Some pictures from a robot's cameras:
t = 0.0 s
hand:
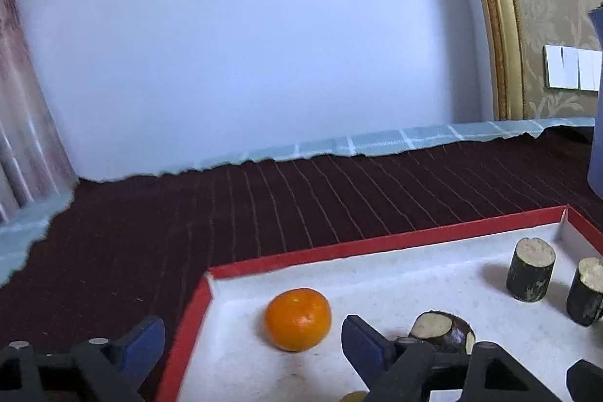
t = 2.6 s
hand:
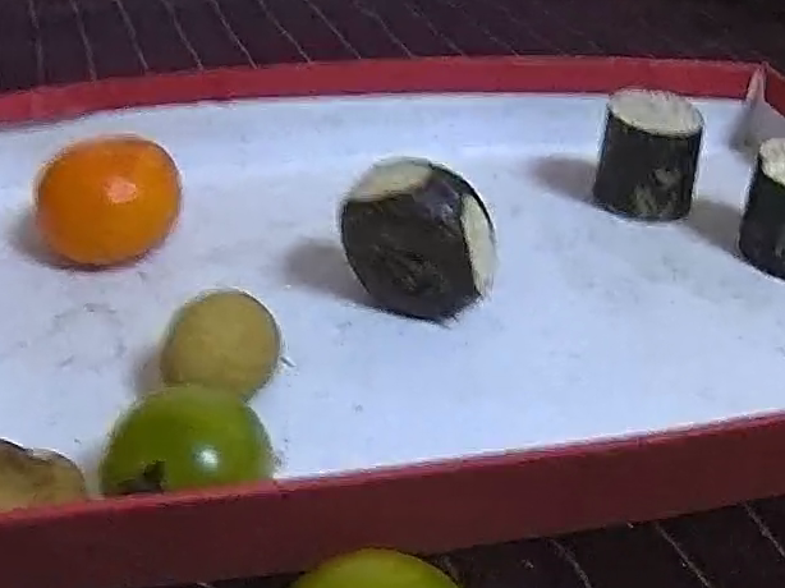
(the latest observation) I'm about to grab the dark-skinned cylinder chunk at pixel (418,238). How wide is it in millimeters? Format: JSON {"value_mm": 39}
